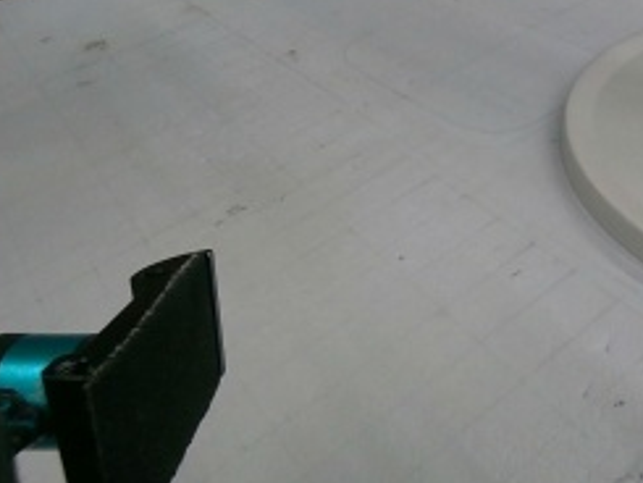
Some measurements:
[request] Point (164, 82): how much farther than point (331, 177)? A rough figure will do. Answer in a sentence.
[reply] Taking point (331, 177) as the reference, point (164, 82) is farther away by 10 centimetres.
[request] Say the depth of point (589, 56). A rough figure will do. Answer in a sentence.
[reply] The range from the camera to point (589, 56) is 30 centimetres.
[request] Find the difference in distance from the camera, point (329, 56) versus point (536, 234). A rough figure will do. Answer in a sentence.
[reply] From the camera, point (329, 56) is more distant than point (536, 234) by 14 centimetres.
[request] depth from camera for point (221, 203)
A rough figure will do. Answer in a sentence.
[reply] The distance from the camera to point (221, 203) is 27 centimetres.
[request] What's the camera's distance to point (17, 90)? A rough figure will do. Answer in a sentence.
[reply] Looking through the camera, point (17, 90) is about 40 centimetres away.
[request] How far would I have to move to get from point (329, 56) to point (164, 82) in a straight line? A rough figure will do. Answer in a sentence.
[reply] A straight line from point (329, 56) to point (164, 82) would be 10 centimetres long.
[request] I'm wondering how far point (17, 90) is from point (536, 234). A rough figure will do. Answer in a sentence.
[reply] The distance from point (536, 234) to point (17, 90) is 35 centimetres.
